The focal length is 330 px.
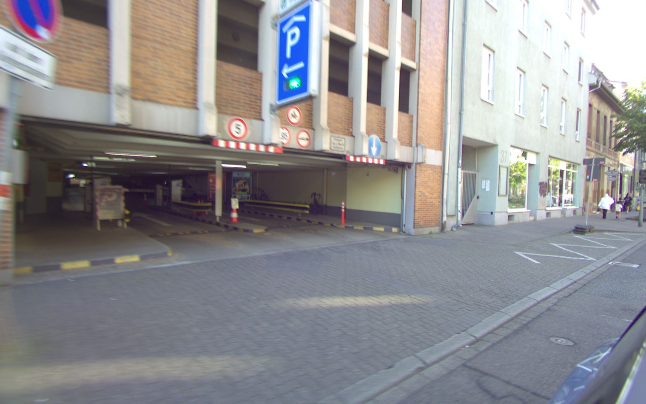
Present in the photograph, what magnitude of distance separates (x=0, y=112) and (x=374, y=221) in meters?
9.66

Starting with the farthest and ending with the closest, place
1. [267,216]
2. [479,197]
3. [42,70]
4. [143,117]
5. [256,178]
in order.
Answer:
1. [256,178]
2. [479,197]
3. [267,216]
4. [143,117]
5. [42,70]

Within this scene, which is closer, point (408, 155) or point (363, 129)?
point (363, 129)

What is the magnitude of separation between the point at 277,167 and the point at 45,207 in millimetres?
10177

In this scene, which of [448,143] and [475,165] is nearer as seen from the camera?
[448,143]

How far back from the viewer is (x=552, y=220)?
15961 mm

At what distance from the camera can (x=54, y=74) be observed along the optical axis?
3.10 meters

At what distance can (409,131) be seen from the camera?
10000 millimetres

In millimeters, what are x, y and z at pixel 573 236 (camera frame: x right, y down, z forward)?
(8681, 1262, 11382)

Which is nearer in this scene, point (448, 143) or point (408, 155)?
point (408, 155)

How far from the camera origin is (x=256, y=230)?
930 cm

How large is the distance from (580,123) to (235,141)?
77.6 ft

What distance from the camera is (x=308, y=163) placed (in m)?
14.1

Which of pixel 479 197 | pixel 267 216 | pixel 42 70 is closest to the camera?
pixel 42 70

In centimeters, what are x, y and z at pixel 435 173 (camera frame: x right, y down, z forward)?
(375, -75, 1066)

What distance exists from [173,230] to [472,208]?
11.2m

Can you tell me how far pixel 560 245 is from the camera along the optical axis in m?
9.71

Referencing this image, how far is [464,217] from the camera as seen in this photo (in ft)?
43.3

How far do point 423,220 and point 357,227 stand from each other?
80.7 inches

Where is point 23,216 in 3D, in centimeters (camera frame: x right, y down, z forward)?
(-886, 52, 1001)

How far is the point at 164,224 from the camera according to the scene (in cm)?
1015

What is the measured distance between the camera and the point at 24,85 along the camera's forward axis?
4.37 meters

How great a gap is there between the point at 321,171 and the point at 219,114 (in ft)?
32.0
